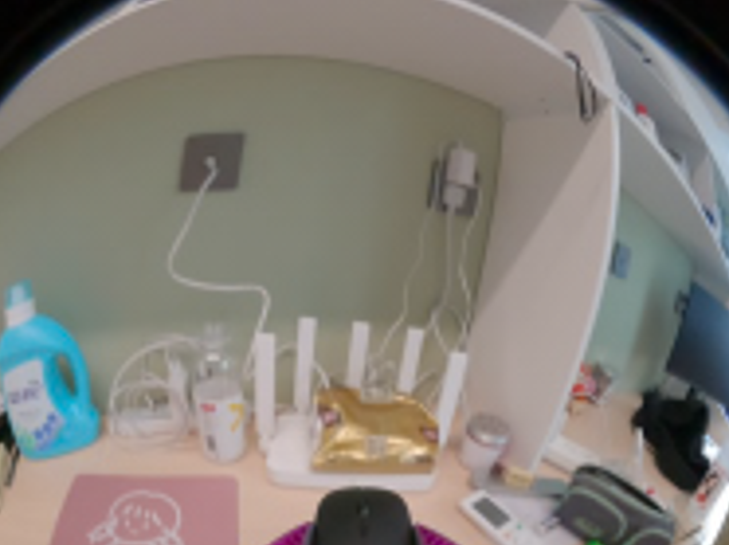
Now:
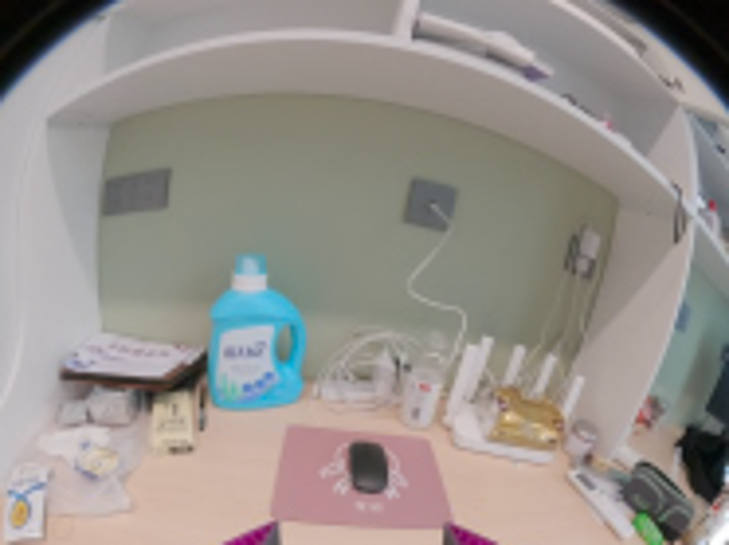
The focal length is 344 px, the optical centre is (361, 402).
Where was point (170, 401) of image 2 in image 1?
out of view
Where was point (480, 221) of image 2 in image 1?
[282, 165]
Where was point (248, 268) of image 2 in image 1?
[16, 298]
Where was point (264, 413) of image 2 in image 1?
[61, 461]
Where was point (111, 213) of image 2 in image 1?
out of view
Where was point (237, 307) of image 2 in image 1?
[10, 345]
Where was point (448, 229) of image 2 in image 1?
[236, 186]
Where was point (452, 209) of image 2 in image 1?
[238, 159]
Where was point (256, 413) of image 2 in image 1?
[55, 462]
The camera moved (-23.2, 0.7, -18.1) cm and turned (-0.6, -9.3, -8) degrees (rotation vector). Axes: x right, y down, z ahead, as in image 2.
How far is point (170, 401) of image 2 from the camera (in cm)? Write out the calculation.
Same point in image 1: out of view, so can't triangulate
Estimated depth ≈ 54.6 cm
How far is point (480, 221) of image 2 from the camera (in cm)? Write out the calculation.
Same point in image 1: (282, 165)
Lens distortion: too large to triangulate
Estimated depth ≈ 57.6 cm
